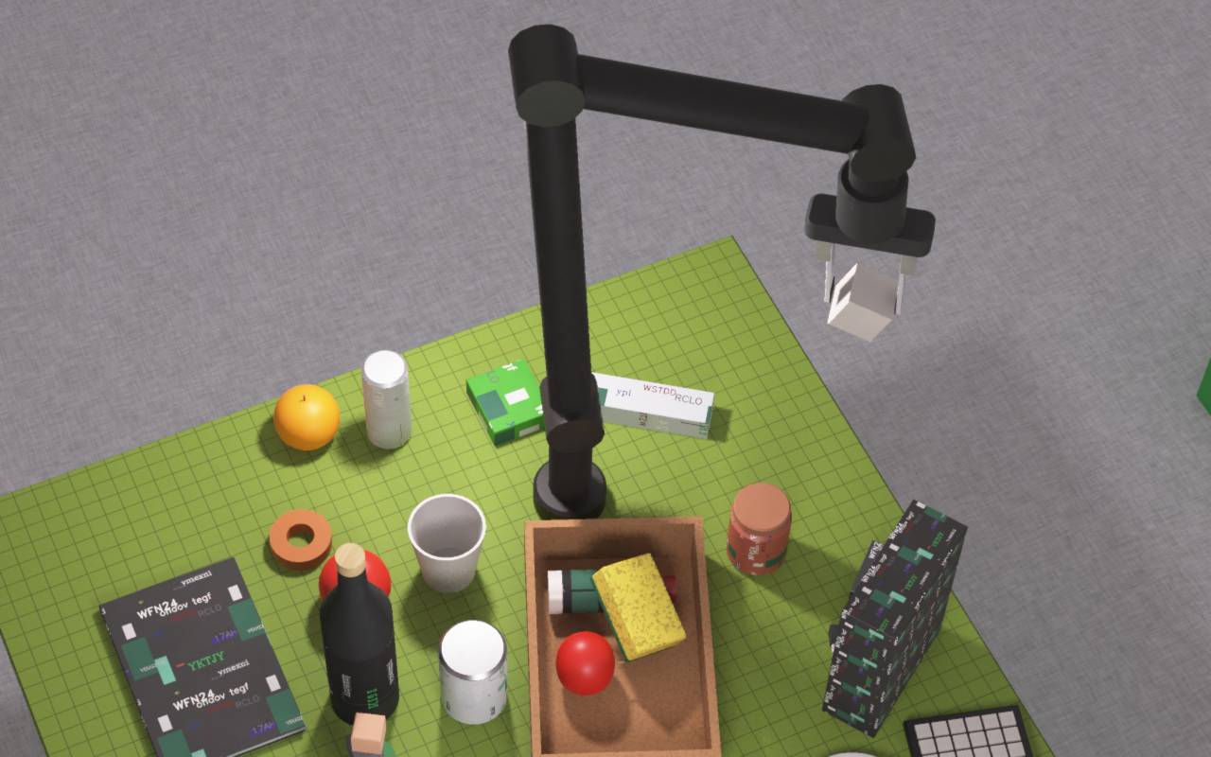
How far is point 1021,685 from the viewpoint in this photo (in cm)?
367.3

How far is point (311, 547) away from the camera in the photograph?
2959 millimetres

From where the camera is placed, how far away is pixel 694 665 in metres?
2.902

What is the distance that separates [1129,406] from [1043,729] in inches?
22.77

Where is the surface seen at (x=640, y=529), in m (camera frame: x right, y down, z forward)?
(0.039, 0.170, 2.929)

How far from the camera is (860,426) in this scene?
391.9cm

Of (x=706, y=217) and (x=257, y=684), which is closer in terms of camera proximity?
(x=257, y=684)

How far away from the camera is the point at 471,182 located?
4.169m

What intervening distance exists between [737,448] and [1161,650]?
95.1cm

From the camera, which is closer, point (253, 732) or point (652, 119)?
point (652, 119)

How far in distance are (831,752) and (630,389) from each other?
1.660 ft

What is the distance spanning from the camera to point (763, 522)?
2899 mm

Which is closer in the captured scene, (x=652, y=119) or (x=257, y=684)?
(x=652, y=119)

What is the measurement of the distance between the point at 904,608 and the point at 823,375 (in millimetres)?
1295

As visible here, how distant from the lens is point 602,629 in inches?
115.18

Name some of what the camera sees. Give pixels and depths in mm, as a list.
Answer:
- can (473, 672): 2770 mm
- bottle (359, 642): 2698 mm

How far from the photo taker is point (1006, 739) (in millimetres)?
2844

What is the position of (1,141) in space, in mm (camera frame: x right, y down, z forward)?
(-973, -382, 4193)
